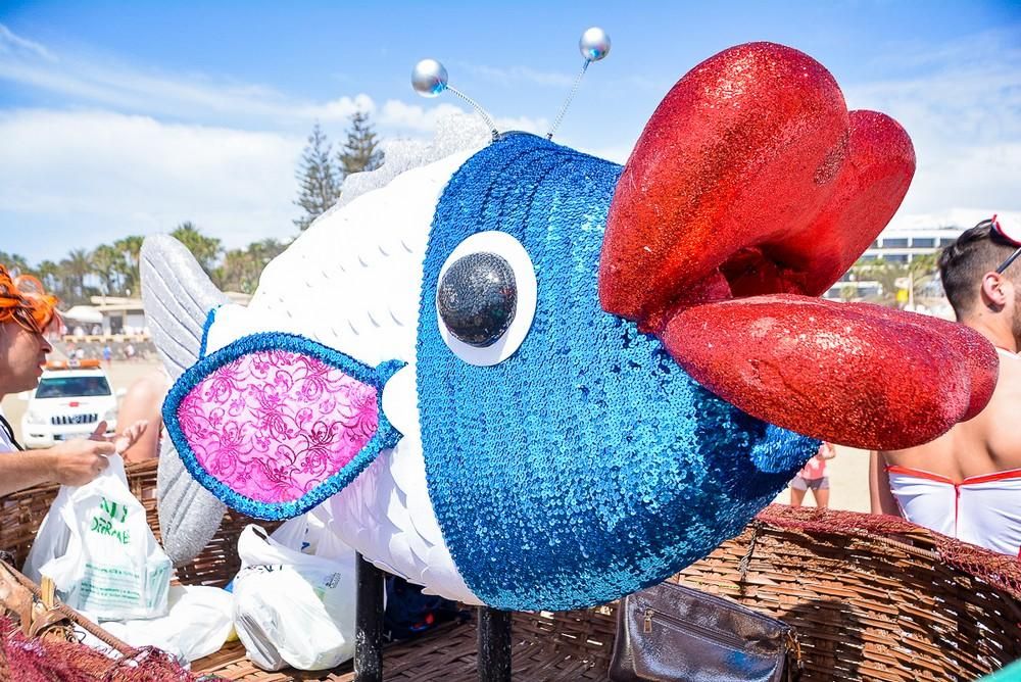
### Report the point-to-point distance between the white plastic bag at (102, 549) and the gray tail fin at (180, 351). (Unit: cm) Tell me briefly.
Best guess: 51 cm.

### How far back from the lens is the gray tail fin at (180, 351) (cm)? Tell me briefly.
Roughly 243 cm from the viewpoint.

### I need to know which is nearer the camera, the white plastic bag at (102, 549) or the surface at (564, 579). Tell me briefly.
The surface at (564, 579), it seems.

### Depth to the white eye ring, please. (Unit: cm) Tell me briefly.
Looks like 158 cm.

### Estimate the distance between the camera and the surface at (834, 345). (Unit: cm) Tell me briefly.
123 cm or so.

